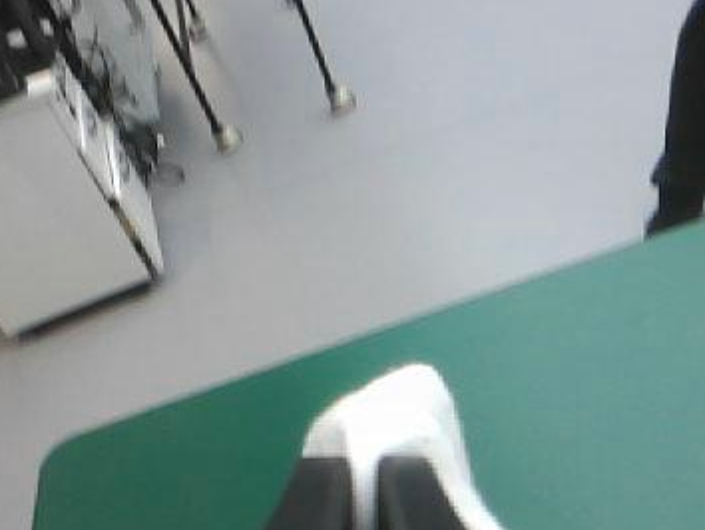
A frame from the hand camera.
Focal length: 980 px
[request] In the actual world, point [548, 453] is how far from point [82, 100], in m?
[reply] 2.04 m.
[request] Which one's further back, point [391, 70] or point [82, 100]?
[reply] Point [391, 70].
[request] Please tell me the depth of point [267, 86] as seen from the camera. Answer in m.
[reply] 3.24 m.
[request] What's the camera depth reading for point [18, 347], in m?
[reply] 2.57 m.
[request] Looking at this photo, what's the depth of point [42, 2], in m?
[reply] 2.48 m.
[request] What's the depth of point [548, 453] in this frame, in m?
[reply] 0.69 m.
